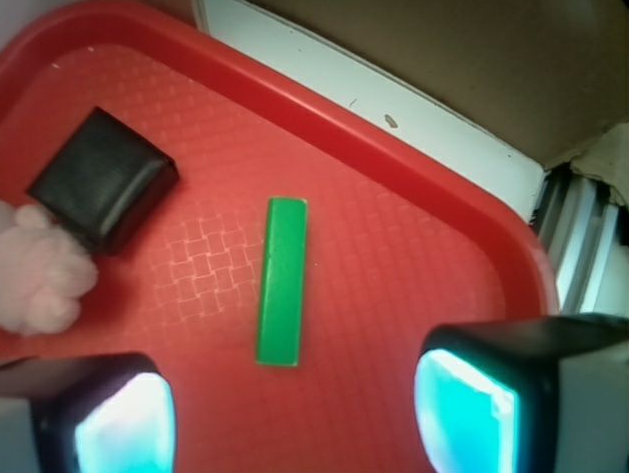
Of the green block @ [282, 280] and the surface at [557, 119], which has the smaller depth?
the green block @ [282, 280]
Is the surface at [494, 293] less than 280 mm away from where the picture was taken?
yep
what depth is the surface at [353, 325] at
approximately 149 mm
How far is the surface at [15, 255] located from the green block @ [282, 280]?
approximately 102 mm
Give the depth of the surface at [91, 223] relative to the camera.
approximately 121 mm
depth from camera for the surface at [109, 231]
approximately 122 mm
How far is the surface at [15, 255] from where the picture was taken?
approximately 111 mm
